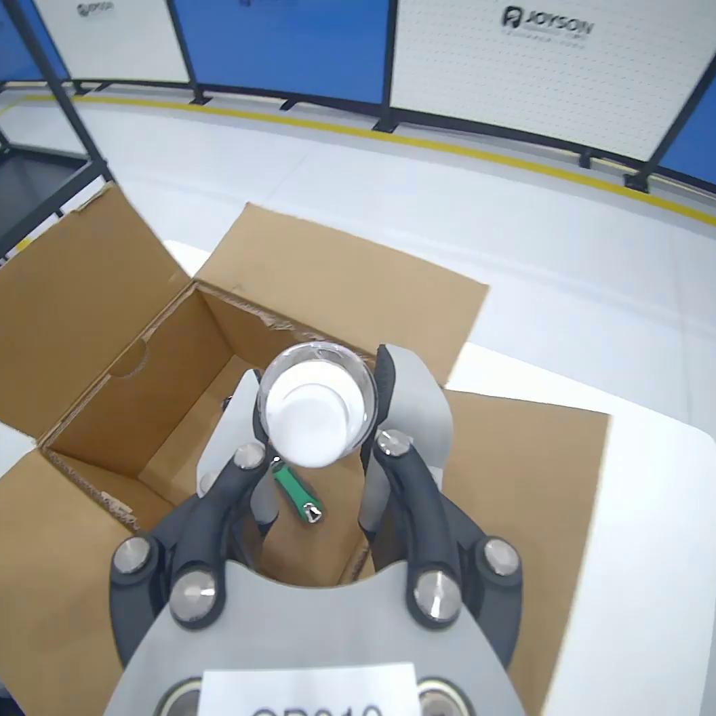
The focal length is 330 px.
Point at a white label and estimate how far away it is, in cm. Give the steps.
Location: (314, 688)
Edges: (201, 689), (418, 689)
Size in the image = 418 - 201 = 217 px
Actual size ≈ 3.3 cm
Distance from the camera = focal length * actual size / size in the image = 330 * 3.3 / 217 = 5.0 cm
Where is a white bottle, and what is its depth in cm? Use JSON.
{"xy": [314, 414], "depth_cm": 8.5}
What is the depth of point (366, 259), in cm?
36.2
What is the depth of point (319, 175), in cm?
184.4
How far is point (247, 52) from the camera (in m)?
2.035
